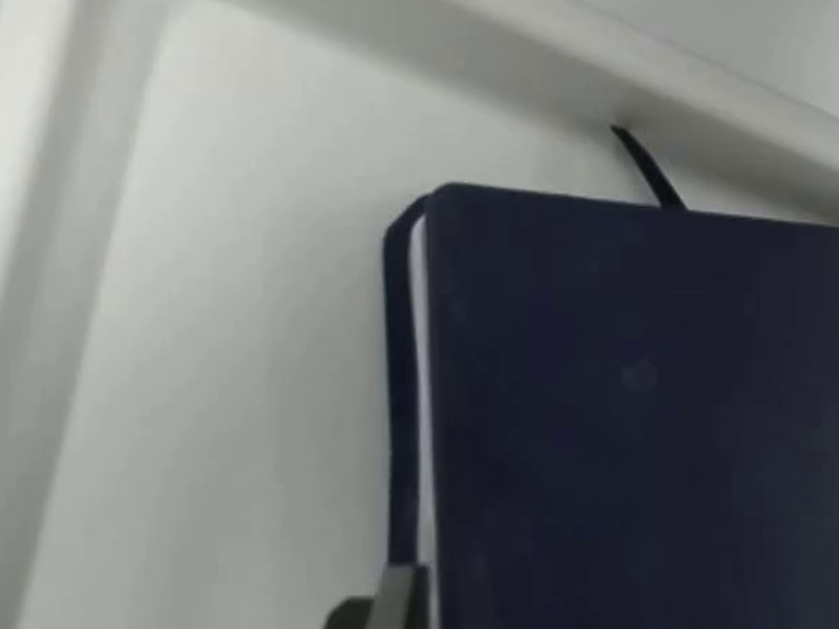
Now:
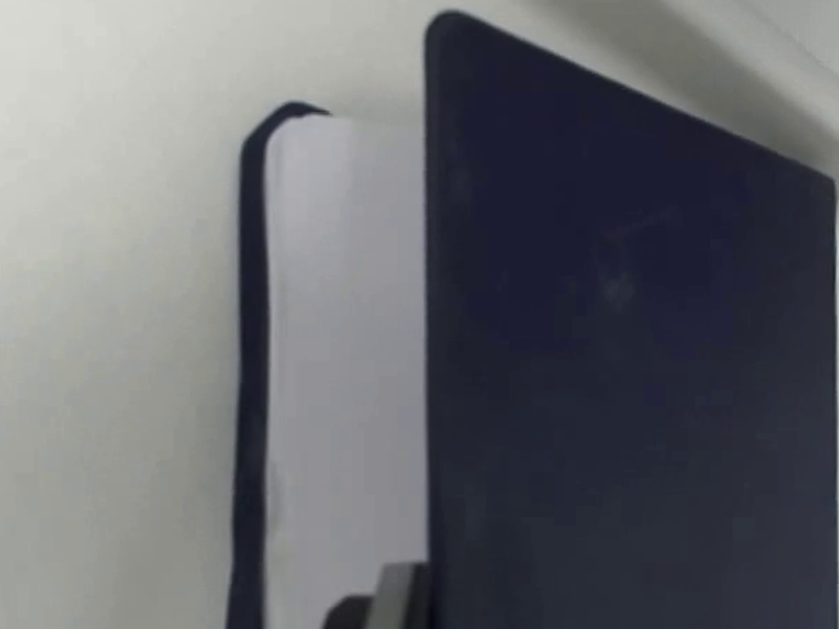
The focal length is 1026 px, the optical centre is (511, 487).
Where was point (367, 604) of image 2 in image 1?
on the gripper
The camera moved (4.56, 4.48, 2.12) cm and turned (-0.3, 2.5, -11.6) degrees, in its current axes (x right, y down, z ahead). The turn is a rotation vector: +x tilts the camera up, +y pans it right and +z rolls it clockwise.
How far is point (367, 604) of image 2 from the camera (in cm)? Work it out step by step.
In image 1: it moves with the camera, so can't triangulate
Depth ≈ 14.6 cm
